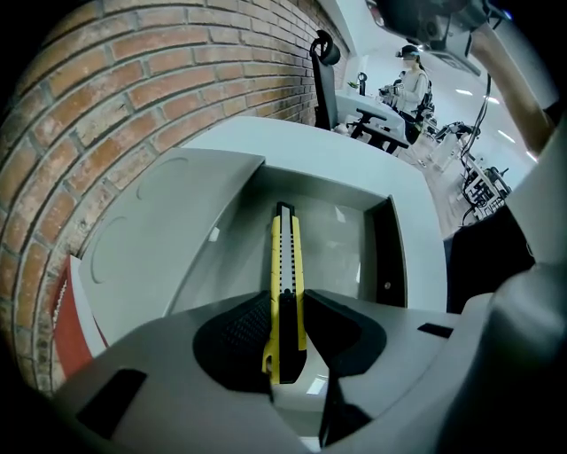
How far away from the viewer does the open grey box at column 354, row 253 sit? 13.5 centimetres
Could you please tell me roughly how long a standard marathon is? A standard marathon is about 42.2 kilometres long.
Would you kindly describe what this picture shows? A wrist or gripper camera looks down past two dark fingertips at a yellow and black utility knife over an open grey box on a white table, with a person in a cap and some equipment in the background.
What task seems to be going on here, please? The gripper seems to be picking up a yellow and black tool from a container or placing it there.
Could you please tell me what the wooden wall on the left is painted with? The wall on the left is actually made of brick rather than wood.
